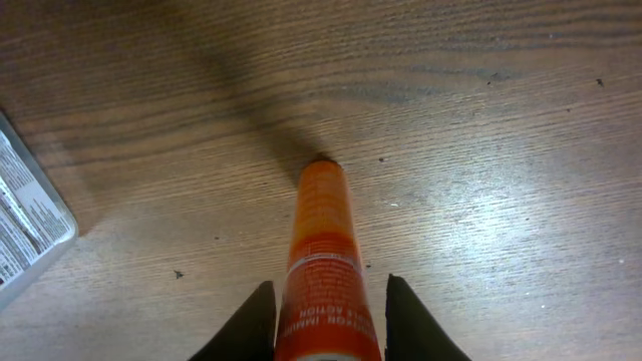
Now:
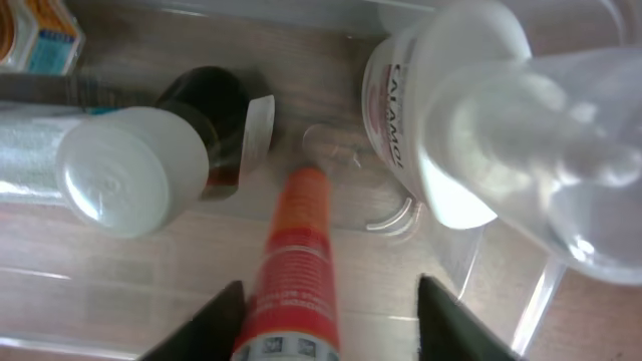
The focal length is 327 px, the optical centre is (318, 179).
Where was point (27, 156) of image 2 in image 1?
out of view
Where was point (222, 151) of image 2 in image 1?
out of view
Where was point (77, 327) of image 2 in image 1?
out of view
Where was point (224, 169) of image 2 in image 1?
out of view
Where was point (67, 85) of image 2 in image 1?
out of view
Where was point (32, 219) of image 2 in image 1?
out of view
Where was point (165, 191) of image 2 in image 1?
out of view
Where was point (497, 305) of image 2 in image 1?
[216, 264]
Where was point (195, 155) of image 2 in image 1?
out of view
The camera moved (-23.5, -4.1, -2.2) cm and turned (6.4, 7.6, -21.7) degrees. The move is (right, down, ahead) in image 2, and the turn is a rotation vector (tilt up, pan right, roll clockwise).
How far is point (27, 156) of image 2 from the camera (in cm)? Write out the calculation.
Same point in image 1: out of view, so can't triangulate
Depth by eye: about 15.7 cm
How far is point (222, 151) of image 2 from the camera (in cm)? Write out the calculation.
Same point in image 1: out of view, so can't triangulate
Depth by eye: about 10.5 cm
